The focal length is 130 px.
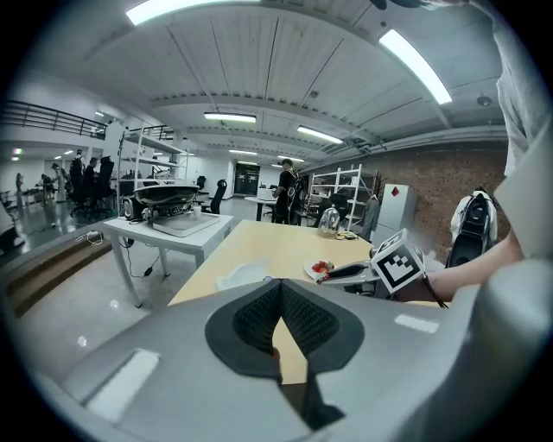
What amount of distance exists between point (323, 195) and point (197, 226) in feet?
14.453

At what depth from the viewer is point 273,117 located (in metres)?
2.827

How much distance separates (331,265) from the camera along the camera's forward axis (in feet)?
1.541

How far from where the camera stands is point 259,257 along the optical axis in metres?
0.533

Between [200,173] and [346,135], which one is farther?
[200,173]

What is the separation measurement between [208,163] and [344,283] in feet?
20.199

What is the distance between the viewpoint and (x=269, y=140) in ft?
13.137

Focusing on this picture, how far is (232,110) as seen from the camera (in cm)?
245.0

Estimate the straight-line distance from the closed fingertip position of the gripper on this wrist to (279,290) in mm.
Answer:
14

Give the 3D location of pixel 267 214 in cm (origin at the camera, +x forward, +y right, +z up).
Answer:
(472.0, -39.6, 11.1)

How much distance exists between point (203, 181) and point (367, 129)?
6.021 meters

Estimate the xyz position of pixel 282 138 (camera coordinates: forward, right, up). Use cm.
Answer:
(404.2, 15.8, 269.6)

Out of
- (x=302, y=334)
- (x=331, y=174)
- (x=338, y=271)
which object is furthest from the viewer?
(x=331, y=174)

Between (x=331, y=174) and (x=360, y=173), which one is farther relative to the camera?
(x=331, y=174)

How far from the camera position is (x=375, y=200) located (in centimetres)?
251.0

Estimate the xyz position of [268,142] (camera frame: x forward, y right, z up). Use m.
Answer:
(4.571, -0.383, 2.895)

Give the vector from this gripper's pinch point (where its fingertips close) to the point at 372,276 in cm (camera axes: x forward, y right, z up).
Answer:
(7.3, 15.4, -4.8)

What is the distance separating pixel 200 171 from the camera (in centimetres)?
496.1

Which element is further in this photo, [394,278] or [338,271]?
[338,271]

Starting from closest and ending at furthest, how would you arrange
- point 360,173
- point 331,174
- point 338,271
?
point 338,271 → point 360,173 → point 331,174

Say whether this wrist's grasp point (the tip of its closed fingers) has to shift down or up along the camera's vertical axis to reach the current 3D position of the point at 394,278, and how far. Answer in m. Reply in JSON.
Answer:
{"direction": "down", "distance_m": 0.038}

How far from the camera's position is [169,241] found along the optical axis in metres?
0.511

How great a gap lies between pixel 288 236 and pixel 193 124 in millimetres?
4758

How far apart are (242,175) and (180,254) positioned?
14.130 ft

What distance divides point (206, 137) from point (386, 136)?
19.205 ft

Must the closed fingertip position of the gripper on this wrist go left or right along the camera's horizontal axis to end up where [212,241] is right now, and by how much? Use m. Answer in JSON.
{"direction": "left", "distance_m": 0.358}

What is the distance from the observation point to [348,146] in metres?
3.226
